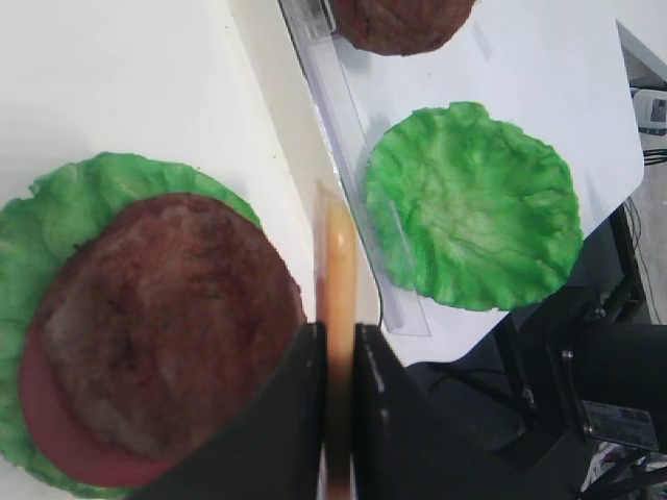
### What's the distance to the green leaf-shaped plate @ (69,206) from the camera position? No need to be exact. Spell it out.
seventeen centimetres

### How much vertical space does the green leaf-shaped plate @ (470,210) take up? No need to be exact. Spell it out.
ten centimetres

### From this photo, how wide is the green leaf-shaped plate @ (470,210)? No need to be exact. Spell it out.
ten centimetres

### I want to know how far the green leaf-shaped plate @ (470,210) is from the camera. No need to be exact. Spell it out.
twenty-six centimetres

